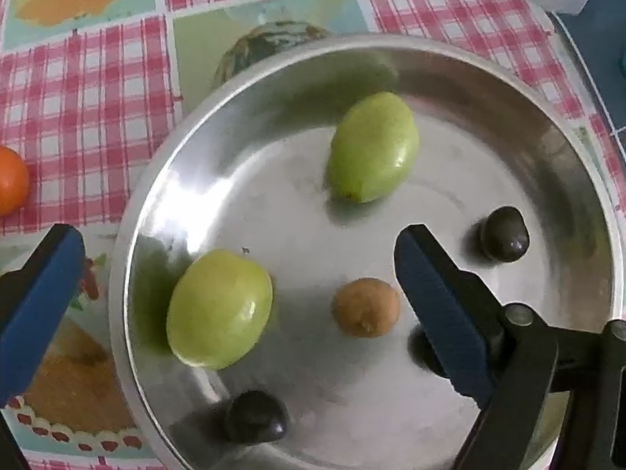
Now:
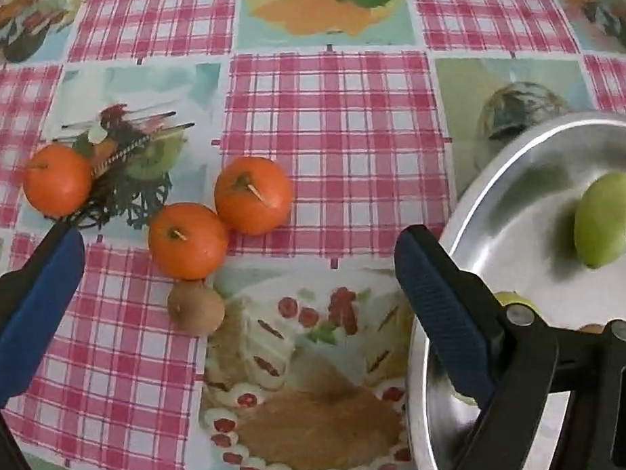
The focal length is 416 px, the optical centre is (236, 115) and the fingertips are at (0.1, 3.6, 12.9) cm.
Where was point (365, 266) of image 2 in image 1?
[98, 233]
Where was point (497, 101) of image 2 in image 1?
[240, 48]
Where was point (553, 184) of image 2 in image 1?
[303, 123]
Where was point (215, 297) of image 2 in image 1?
out of view
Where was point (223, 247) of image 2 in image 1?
out of view
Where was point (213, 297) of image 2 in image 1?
out of view
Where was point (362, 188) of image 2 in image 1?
[94, 159]
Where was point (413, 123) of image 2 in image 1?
[144, 88]
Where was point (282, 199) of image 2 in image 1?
[15, 180]
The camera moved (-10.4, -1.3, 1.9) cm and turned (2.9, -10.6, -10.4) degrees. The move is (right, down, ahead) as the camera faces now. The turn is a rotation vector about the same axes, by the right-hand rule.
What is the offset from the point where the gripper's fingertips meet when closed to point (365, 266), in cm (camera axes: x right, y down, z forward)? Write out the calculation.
Same point in image 1: (98, 233)
Lens distortion: too large to triangulate
Estimated depth: about 18.2 cm
Right of the camera: about 6.1 cm
Down from the camera: about 7.2 cm
From the fingertips = (right, down, depth) - fingertips = (6.1, 7.2, 18.2) - (0.1, 3.6, 12.9) = (6.0, 3.6, 5.3) cm
Between the fingers? no
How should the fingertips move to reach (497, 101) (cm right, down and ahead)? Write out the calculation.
Same point in image 1: (240, 48)
Lens distortion: too large to triangulate
Estimated depth: about 21.2 cm
Right of the camera: about 15.5 cm
Down from the camera: about -0.8 cm
From the fingertips = (right, down, depth) - fingertips = (15.5, -0.8, 21.2) - (0.1, 3.6, 12.9) = (15.4, -4.4, 8.3) cm
Between the fingers? no
